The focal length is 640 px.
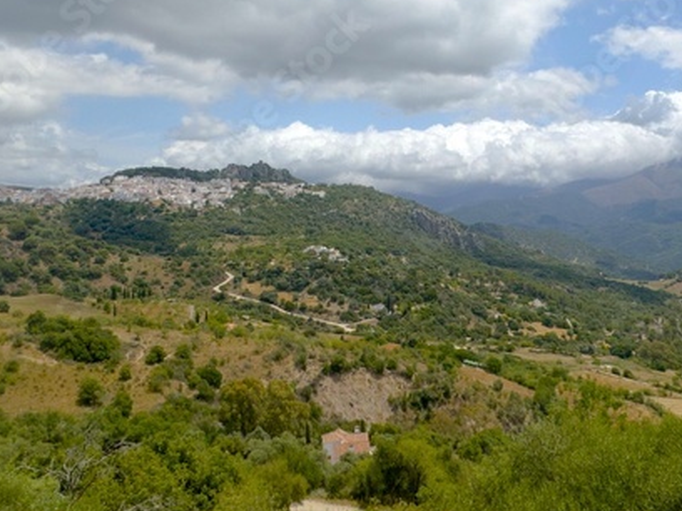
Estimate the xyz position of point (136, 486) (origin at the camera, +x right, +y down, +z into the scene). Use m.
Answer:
(-6.55, 7.76, 24.11)

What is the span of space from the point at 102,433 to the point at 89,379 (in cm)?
1594

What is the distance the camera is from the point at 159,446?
3648 centimetres

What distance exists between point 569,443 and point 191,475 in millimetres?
16922

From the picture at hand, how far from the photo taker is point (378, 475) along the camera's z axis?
42276mm

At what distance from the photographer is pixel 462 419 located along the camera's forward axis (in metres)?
61.0

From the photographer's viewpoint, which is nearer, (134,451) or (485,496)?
(485,496)

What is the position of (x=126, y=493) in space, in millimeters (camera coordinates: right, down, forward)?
(-6631, 7690, 23299)

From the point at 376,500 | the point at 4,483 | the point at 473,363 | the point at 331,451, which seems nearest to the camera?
the point at 4,483

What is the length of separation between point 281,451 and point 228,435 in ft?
15.8

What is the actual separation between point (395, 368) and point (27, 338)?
34891mm

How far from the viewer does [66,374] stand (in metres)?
58.9

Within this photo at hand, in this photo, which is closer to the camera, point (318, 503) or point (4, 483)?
point (4, 483)

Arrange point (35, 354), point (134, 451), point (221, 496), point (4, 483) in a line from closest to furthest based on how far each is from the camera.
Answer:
point (4, 483), point (221, 496), point (134, 451), point (35, 354)

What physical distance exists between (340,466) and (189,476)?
17.8 metres

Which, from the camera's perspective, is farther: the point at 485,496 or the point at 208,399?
the point at 208,399

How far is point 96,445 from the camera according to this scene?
117 ft

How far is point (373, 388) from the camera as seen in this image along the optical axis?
65.9 m

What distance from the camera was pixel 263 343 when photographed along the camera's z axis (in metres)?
68.9

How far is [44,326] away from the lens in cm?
6884

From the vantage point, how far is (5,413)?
51.3 m

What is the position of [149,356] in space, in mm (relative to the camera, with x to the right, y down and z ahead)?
(-16740, 9143, 64060)

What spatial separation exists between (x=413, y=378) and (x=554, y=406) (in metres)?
14.4
